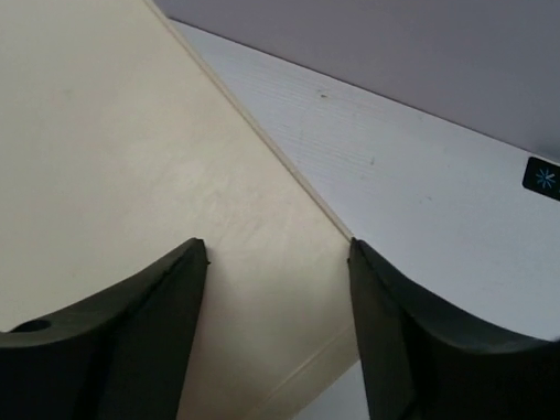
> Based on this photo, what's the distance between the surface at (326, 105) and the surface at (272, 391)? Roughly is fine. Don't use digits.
Thirty-two centimetres
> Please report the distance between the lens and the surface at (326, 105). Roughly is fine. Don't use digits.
Forty-two centimetres
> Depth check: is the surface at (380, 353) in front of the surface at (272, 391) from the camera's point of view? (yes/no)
Yes
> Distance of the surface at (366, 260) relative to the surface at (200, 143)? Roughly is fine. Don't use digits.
Seven centimetres
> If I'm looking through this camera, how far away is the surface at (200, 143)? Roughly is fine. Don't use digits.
Sixteen centimetres
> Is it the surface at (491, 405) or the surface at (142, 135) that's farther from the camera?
The surface at (142, 135)
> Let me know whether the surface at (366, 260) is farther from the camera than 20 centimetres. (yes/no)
No
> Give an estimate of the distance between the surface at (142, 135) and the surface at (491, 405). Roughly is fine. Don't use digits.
Fourteen centimetres
